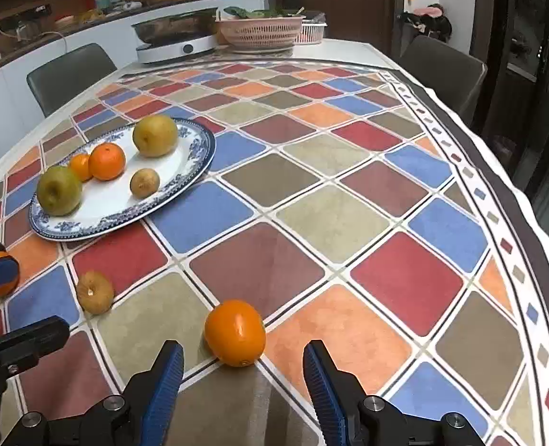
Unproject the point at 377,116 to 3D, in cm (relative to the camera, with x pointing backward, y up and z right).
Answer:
(-38.1, 15.3, 14.7)

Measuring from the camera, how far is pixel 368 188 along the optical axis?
25.7 cm

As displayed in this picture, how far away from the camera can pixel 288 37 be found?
0.676 meters

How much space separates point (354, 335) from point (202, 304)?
94 mm

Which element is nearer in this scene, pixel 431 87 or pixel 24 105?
pixel 431 87

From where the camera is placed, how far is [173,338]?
0.155 m

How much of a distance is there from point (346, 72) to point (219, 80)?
26.4 centimetres

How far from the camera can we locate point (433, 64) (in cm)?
59.4

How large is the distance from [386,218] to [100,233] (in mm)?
227

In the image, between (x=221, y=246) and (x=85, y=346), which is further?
(x=221, y=246)

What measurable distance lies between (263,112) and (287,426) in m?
0.363

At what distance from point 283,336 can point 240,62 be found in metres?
0.660

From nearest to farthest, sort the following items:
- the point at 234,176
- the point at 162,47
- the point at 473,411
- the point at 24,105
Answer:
the point at 473,411 → the point at 234,176 → the point at 162,47 → the point at 24,105

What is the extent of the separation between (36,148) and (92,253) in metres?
0.374

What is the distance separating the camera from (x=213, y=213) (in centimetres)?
23.2

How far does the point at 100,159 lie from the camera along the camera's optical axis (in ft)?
0.837

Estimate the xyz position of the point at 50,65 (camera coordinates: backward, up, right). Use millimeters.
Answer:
(-660, 566, -703)

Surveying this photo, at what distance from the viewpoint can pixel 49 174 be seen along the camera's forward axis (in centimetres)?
21.4

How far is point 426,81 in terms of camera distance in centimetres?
60.3

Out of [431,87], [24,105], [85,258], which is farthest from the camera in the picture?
[24,105]

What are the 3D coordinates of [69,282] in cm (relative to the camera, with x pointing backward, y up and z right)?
(-18.2, -4.1, -15.6)

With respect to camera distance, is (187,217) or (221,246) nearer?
(221,246)

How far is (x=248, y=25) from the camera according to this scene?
615 mm
